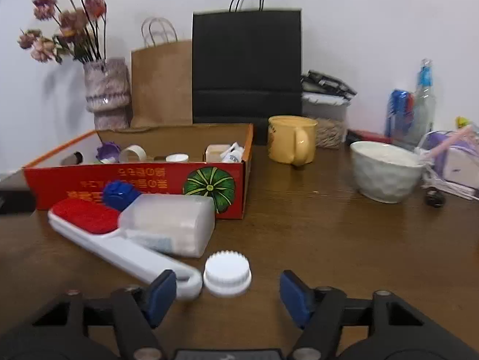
Which direction, right or left as seen in the image, should the yellow mug be nudged to get it closer to the blue spiky ball?
Answer: left
If this image were mirrored left-to-right, would the yellow mug then be to the left or right of the blue spiky ball?
Answer: left
